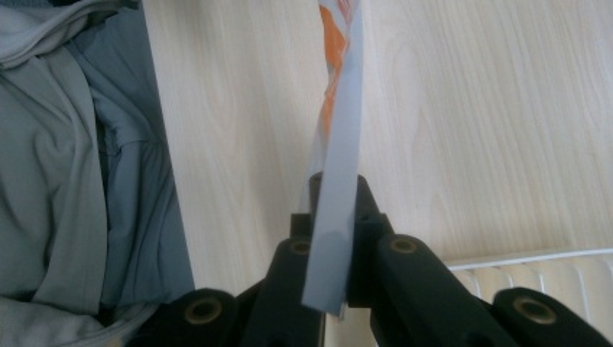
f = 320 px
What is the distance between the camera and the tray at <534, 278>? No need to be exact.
26 centimeters.
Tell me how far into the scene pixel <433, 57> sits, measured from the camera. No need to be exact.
32 centimeters.
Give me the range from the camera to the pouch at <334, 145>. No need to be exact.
8 centimeters.
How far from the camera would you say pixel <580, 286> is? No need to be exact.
25 centimeters.
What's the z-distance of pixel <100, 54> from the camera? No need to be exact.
38 centimeters.
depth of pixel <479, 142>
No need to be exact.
31 centimeters.
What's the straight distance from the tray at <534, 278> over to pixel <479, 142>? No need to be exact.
13 centimeters.
